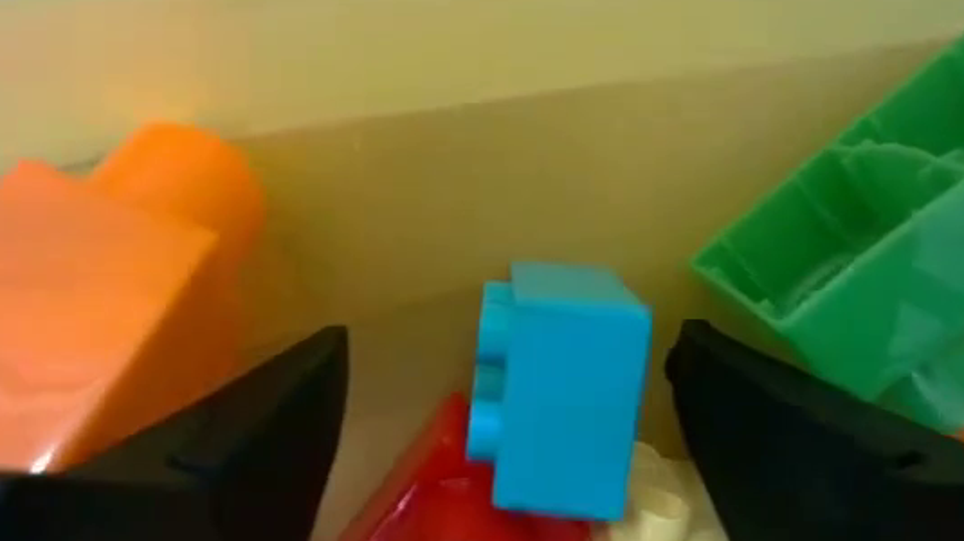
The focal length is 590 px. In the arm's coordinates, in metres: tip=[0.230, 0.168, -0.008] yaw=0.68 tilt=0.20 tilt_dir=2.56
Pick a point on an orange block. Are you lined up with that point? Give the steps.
Orange block: pixel (38, 321)
Going straight down, the gripper lands at: (509, 347)
Error right in the picture ≈ -0.062 m
Error up in the picture ≈ 0.014 m
Picture right, in the arm's axes = (cos(yaw), sin(yaw)) = (cos(0.68), sin(0.68)) = (0.778, 0.629)
Picture up, in the arm's axes = (-sin(yaw), cos(yaw)) = (-0.629, 0.778)
Move = error right * picture right + error up * picture up = -0.062 * (0.778, 0.629) + 0.014 * (-0.629, 0.778) = (-0.057, -0.028) m
Goal = tip + move = (0.230, 0.168) + (-0.057, -0.028) = (0.173, 0.140) m
Length of the move = sqrt((-0.057)^2 + (-0.028)^2) = 0.064 m
Lined up (within 0.02 m)? 0.064 >= 0.02, so no
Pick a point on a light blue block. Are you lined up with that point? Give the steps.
Light blue block: pixel (568, 388)
Going straight down, the gripper lands at: (509, 347)
Error right in the picture ≈ 0.007 m
Error up in the picture ≈ 0.004 m
Picture right, in the arm's axes = (cos(yaw), sin(yaw)) = (cos(0.68), sin(0.68)) = (0.778, 0.629)
Picture up, in the arm's axes = (-sin(yaw), cos(yaw)) = (-0.629, 0.778)
Move = error right * picture right + error up * picture up = 0.007 * (0.778, 0.629) + 0.004 * (-0.629, 0.778) = (0.003, 0.008) m
Goal = tip + move = (0.230, 0.168) + (0.003, 0.008) = (0.233, 0.176) m
Length of the move = sqrt(0.003^2 + 0.008^2) = 0.009 m
Lined up (within 0.02 m)? 0.009 < 0.02, so yes
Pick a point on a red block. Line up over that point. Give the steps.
Red block: pixel (417, 520)
Going straight down, the gripper lands at: (509, 347)
Error right in the picture ≈ -0.015 m
Error up in the picture ≈ -0.025 m
Picture right, in the arm's axes = (cos(yaw), sin(yaw)) = (cos(0.68), sin(0.68)) = (0.778, 0.629)
Picture up, in the arm's axes = (-sin(yaw), cos(yaw)) = (-0.629, 0.778)
Move = error right * picture right + error up * picture up = -0.015 * (0.778, 0.629) + (-0.025) * (-0.629, 0.778) = (0.004, -0.029) m
Goal = tip + move = (0.230, 0.168) + (0.004, -0.029) = (0.234, 0.139) m
Length of the move = sqrt(0.004^2 + (-0.029)^2) = 0.029 m
Already lined up (within 0.02 m)? 0.029 >= 0.02, so no
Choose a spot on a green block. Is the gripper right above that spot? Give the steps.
Green block: pixel (883, 258)
Going straight down, the gripper lands at: (509, 347)
Error right in the picture ≈ 0.050 m
Error up in the picture ≈ 0.021 m
Picture right, in the arm's axes = (cos(yaw), sin(yaw)) = (cos(0.68), sin(0.68)) = (0.778, 0.629)
Picture up, in the arm's axes = (-sin(yaw), cos(yaw)) = (-0.629, 0.778)
Move = error right * picture right + error up * picture up = 0.050 * (0.778, 0.629) + 0.021 * (-0.629, 0.778) = (0.026, 0.048) m
Goal = tip + move = (0.230, 0.168) + (0.026, 0.048) = (0.256, 0.216) m
Length of the move = sqrt(0.026^2 + 0.048^2) = 0.055 m
Lined up (within 0.02 m)? 0.055 >= 0.02, so no
